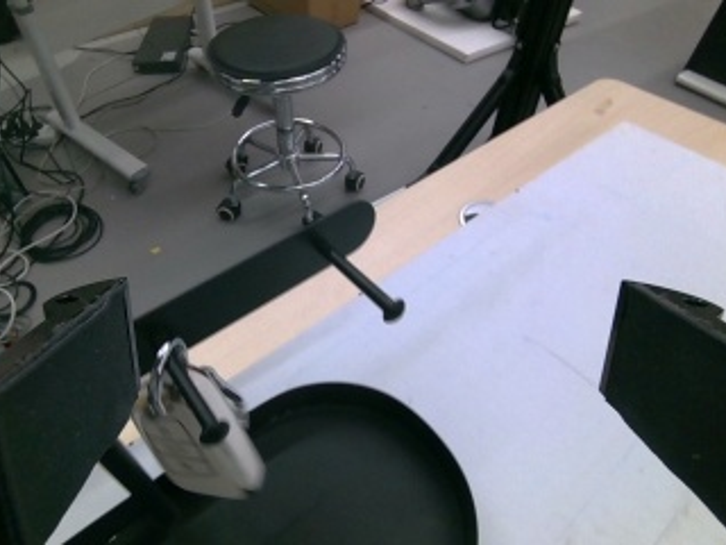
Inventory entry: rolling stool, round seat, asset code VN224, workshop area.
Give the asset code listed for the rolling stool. VN224
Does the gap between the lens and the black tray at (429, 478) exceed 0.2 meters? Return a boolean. true
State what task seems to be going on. A gripper seems to be hanging a pale object with a metal loop on a black peg, or taking it off.
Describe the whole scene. A light wooden table with a white covering holds a black stand with pegs and a round black tray-like base, and a pale tag-like object with a metal loop hangs on one peg. Dark gripper jaws show at the left and right edges. Behind the table are a round black stool on casters, a grey floor and a tangle of cables.
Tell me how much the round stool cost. I can't tell the stool's price from the photo.
